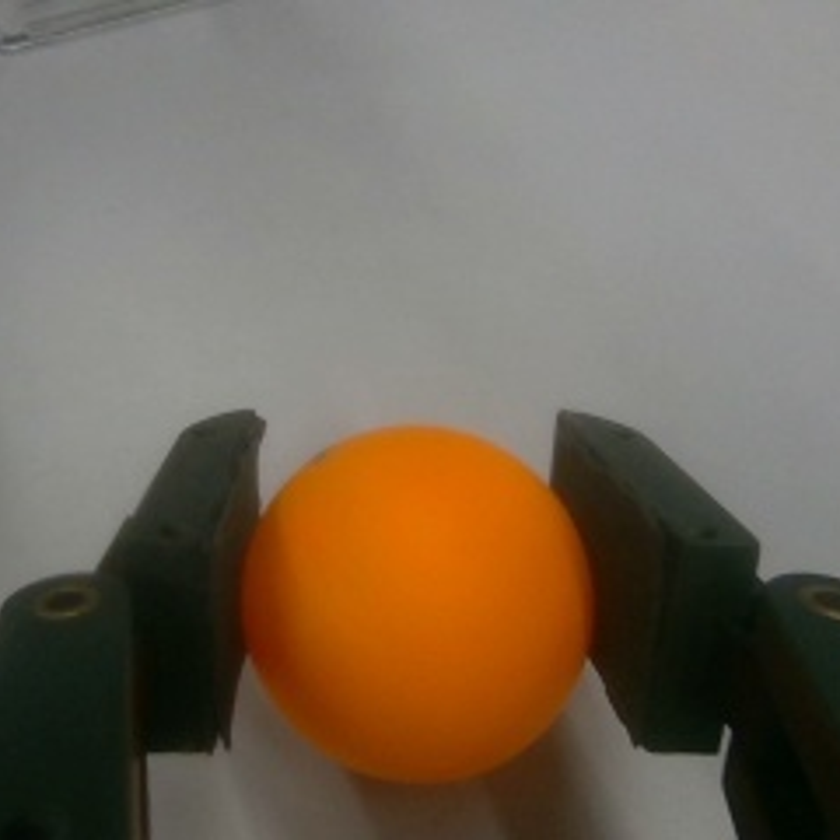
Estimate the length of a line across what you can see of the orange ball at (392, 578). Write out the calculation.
Physical span ≈ 3.2 cm
Edges: (294, 479), (543, 729)
Span in pixels = √((543 − 294)² + (729 − 479)²) = 353 px
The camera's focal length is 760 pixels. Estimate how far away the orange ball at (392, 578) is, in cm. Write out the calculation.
Depth = focal length × physical span ÷ span in pixels = 760 × 3.2 ÷ 353 = 6.9 cm
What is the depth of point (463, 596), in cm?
6.3
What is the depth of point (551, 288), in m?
0.15
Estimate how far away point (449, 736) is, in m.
0.07
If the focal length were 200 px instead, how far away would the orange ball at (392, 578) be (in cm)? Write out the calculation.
Depth = focal length × physical span ÷ span in pixels = 200 × 3.2 ÷ 353 = 1.8 cm
